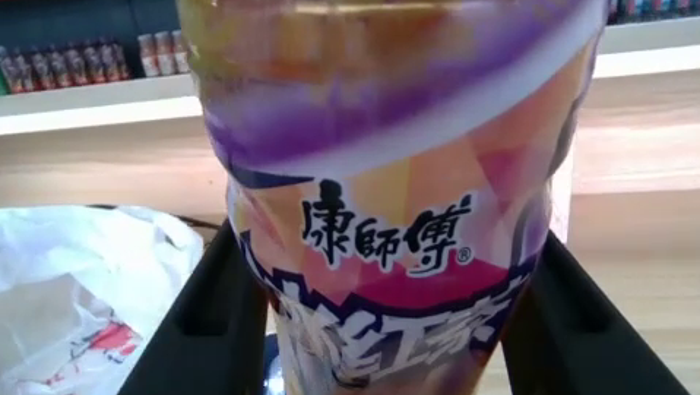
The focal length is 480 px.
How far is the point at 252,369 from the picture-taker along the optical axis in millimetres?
89

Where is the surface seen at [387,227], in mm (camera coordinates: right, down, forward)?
(6, 4, 70)

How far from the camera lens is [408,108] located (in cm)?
6.1

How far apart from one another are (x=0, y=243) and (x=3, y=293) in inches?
1.71

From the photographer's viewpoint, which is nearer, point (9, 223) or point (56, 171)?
point (9, 223)

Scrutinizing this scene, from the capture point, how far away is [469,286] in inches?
3.06

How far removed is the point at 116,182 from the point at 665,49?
595 millimetres

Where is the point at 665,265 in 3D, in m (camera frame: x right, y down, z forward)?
(0.301, 0.065, 0.459)

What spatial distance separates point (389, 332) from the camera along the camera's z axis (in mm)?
81

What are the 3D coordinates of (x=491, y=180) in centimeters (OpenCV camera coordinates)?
(2.0, -0.2, 6.9)

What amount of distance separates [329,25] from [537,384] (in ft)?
0.231

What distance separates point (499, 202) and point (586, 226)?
518mm

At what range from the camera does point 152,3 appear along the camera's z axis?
159.8 centimetres

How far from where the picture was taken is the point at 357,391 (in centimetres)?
9.0

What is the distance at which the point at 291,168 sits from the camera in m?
0.068

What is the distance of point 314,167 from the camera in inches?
2.64

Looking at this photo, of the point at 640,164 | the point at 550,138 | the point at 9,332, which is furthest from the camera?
the point at 640,164

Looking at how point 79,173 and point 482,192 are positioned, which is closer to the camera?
point 482,192

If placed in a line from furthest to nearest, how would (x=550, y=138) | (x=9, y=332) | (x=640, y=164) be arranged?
(x=640, y=164)
(x=9, y=332)
(x=550, y=138)

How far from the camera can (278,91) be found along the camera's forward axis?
6.3 centimetres

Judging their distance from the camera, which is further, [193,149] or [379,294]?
[193,149]

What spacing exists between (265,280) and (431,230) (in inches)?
1.25
